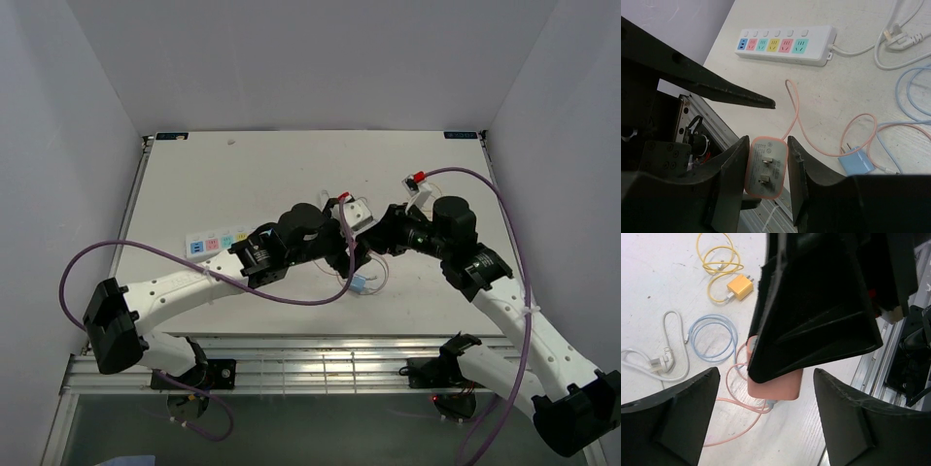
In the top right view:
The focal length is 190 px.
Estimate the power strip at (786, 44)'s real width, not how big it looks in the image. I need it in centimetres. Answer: 8.0 cm, roughly.
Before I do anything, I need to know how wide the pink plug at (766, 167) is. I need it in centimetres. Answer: About 2.6 cm across.
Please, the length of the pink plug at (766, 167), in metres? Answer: Somewhere around 0.040 m.
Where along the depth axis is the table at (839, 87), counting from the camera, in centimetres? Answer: It's 37.5 cm away.
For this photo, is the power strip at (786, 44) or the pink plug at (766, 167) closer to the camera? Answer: Going with the pink plug.
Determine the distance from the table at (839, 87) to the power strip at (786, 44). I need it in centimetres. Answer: 16.7 cm
